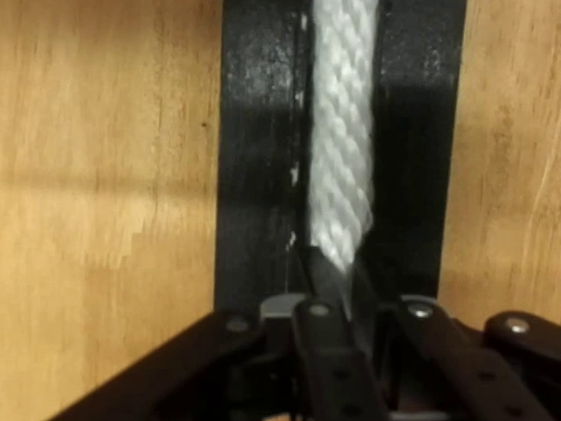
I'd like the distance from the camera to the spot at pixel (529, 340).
approximately 11.9cm
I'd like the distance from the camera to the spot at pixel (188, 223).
approximately 23.6cm
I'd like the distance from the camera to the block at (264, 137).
approximately 17.2cm
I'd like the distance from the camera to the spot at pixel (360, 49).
approximately 16.4cm
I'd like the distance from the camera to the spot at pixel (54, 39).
approximately 23.0cm
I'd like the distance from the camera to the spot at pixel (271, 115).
approximately 17.1cm
